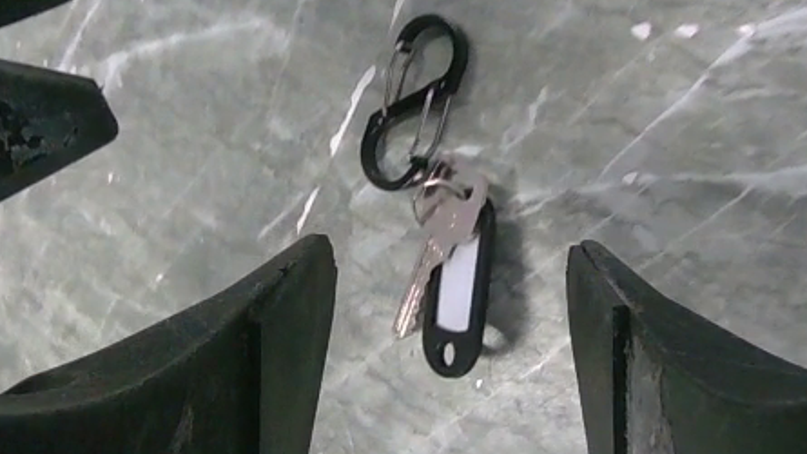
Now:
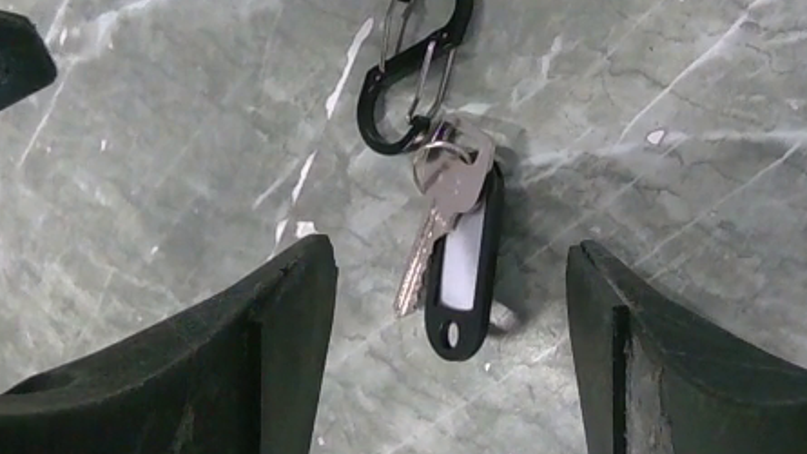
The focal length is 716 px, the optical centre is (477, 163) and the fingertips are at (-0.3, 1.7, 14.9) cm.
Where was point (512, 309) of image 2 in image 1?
[502, 331]
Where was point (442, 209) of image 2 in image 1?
[439, 240]
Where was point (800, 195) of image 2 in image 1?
[754, 229]
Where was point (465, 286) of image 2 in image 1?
[459, 309]
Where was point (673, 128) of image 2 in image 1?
[645, 170]
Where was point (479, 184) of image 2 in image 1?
[474, 217]
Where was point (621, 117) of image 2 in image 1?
[599, 159]
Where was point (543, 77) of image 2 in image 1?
[530, 123]
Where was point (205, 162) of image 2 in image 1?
[212, 195]
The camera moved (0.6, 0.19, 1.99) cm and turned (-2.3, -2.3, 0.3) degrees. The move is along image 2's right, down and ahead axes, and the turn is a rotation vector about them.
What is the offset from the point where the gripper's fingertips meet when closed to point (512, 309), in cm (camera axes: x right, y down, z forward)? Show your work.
Match in image 1: (502, 331)
Lens distortion: small
With the camera's turn undone = (502, 331) rotated by (2.3, 2.3, -0.3) degrees = (531, 301)
Disparity in x = 531 − 512 = 19 px
Pixels from centre = 531 − 477 = 54 px
Depth = (focal length × move right − pixels from centre × move ahead) ÷ disparity = (716 × 0.6 − 54 × 1.99) ÷ 19 = (429.6 − 107.46) ÷ 19 = 322.14 ÷ 19 = 17.0 cm
Right of the camera = (x − centre x) × depth ÷ focal length = (512 − 477) × 17.0 ÷ 716 = 0.8 cm
Down from the camera = (y − centre y) × depth ÷ focal length = (309 − 163) × 17.0 ÷ 716 = 3.5 cm
Offset = (right, down, depth) − fingertips = (0.8, 3.5, 17.0) − (-0.3, 1.7, 14.9) = (1.1, 1.8, 2.1) cm
Is that point where the fingertips would close? no
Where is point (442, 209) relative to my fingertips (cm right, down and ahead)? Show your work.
Match in image 1: (439, 240)
Lens distortion: small
With the camera's turn undone = (439, 240) rotated by (2.3, 2.3, -0.3) degrees = (468, 211)
Disparity in x = 468 − 442 = 26 px
Pixels from centre = 468 − 477 = -9 px
Depth = (focal length × move right − pixels from centre × move ahead) ÷ disparity = (716 × 0.6 − (-9) × 1.99) ÷ 26 = (429.6 − (-17.91)) ÷ 26 = 447.51 ÷ 26 = 17.2 cm
Right of the camera = (x − centre x) × depth ÷ focal length = (442 − 477) × 17.2 ÷ 716 = -0.8 cm
Down from the camera = (y − centre y) × depth ÷ focal length = (209 − 163) × 17.2 ÷ 716 = 1.1 cm
Offset = (right, down, depth) − fingertips = (-0.8, 1.1, 17.2) − (-0.3, 1.7, 14.9) = (-0.5, -0.6, 2.3) cm
Is that point where the fingertips would close? no
